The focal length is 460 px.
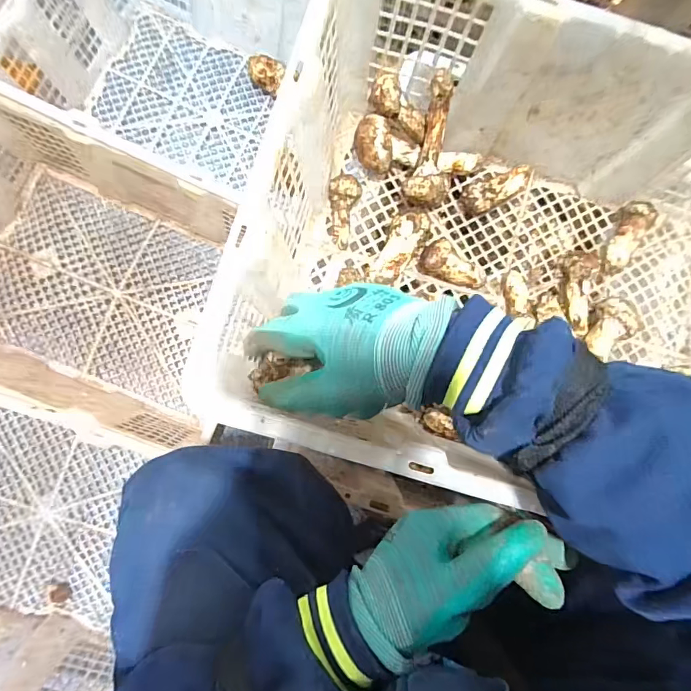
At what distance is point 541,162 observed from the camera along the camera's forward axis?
0.47 metres

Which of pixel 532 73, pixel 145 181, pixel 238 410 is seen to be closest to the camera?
pixel 238 410

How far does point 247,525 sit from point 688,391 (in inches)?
10.62

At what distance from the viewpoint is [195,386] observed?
28.5cm

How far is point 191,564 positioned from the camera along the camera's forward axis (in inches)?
11.52

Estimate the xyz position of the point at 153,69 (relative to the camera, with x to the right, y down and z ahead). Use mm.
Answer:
(-319, -457, 756)

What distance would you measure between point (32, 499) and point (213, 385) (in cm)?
60.0

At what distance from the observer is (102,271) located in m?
0.73

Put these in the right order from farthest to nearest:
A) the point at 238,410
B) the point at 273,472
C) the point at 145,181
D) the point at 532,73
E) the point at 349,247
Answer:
the point at 145,181
the point at 349,247
the point at 532,73
the point at 273,472
the point at 238,410

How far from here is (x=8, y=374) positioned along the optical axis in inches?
24.40

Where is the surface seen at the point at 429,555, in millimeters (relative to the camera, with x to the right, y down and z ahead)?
(50, 124, 269)

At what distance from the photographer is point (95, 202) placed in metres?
0.74

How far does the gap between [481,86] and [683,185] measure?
0.792 feet

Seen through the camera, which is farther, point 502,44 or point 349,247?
point 349,247

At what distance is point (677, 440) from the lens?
20.5 cm

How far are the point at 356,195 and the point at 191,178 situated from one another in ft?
0.88

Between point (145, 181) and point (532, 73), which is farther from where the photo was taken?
point (145, 181)

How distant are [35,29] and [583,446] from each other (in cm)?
82.1

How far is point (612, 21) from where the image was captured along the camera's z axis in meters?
0.33

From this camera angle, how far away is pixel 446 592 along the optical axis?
25.5cm

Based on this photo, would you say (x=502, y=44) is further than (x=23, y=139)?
No

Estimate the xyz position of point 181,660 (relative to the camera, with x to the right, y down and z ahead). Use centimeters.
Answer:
(-9.6, 18.5, 26.7)

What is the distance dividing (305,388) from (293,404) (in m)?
0.01
